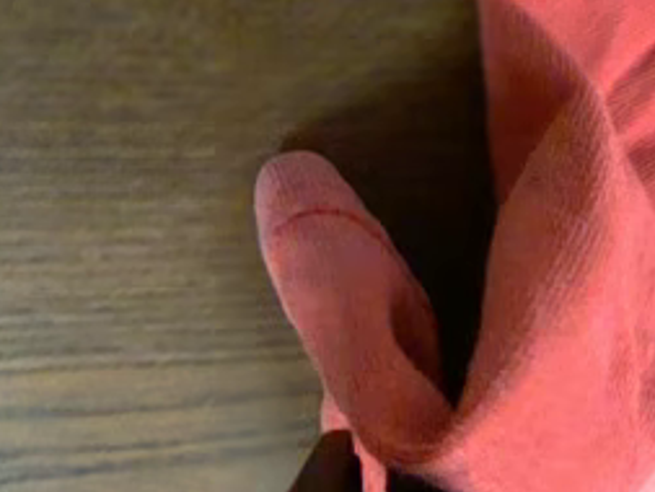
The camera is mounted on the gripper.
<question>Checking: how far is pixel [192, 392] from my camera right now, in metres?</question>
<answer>Pixel [192, 392] sits about 0.134 metres away.</answer>
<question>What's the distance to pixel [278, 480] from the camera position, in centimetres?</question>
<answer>Approximately 14.0 centimetres.</answer>
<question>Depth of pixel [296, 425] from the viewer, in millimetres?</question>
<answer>The depth is 138 millimetres.</answer>
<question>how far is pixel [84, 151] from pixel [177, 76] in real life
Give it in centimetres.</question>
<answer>1.7 centimetres or so.</answer>
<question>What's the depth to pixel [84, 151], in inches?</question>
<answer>I'd estimate 4.8 inches.</answer>
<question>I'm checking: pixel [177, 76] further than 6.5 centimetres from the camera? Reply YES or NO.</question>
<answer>YES.</answer>
